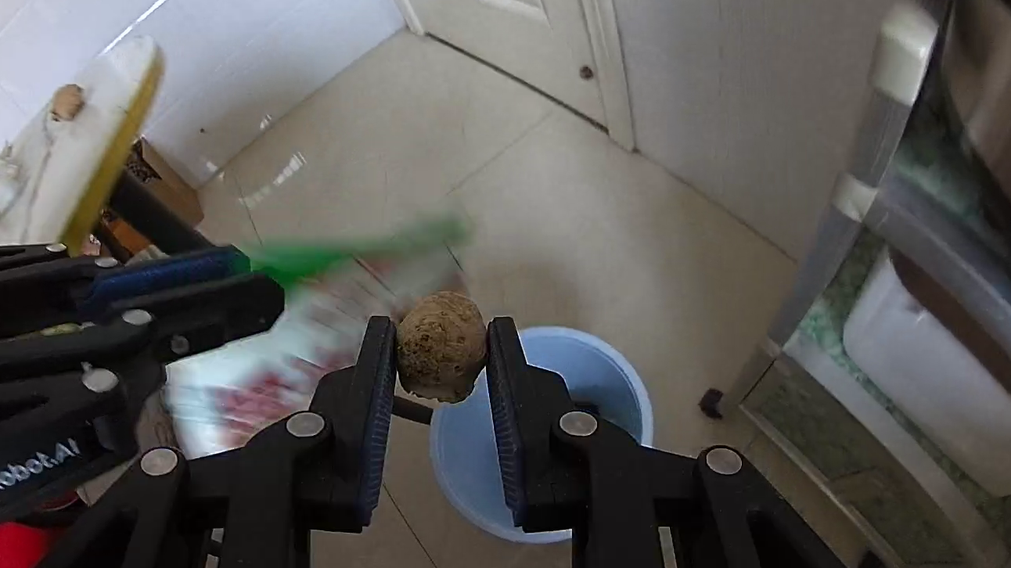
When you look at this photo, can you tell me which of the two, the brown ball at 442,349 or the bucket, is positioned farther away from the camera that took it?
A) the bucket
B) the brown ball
A)

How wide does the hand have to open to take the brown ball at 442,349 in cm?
2.1 cm

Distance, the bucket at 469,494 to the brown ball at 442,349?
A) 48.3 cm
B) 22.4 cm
A)

